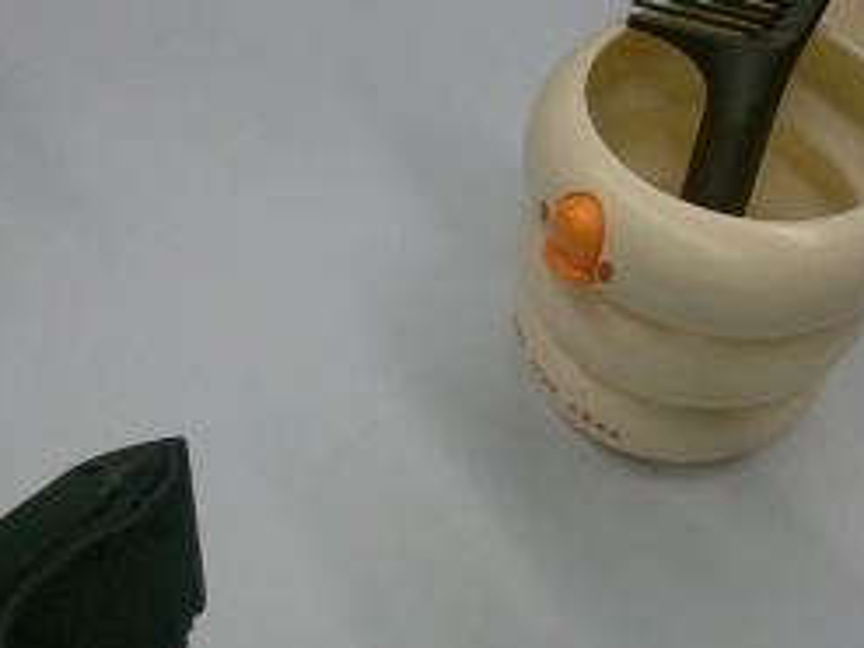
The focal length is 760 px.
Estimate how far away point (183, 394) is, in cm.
25.1
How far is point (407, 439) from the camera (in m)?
0.24
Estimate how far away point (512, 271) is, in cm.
28.1
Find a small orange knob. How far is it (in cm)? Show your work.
Location: (578, 218)
Edges: (570, 281), (578, 193)
Size in the image = sqrt((578 - 570)**2 + (281 - 193)**2) = 88 px
Physical size ~ 2.0 cm
Distance = focal length * physical size / size in the image = 760 * 2.0 / 88 = 17.3 cm
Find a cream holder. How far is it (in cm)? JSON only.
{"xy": [690, 309], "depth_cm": 17.1}
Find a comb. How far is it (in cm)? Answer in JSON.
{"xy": [743, 36], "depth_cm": 19.4}
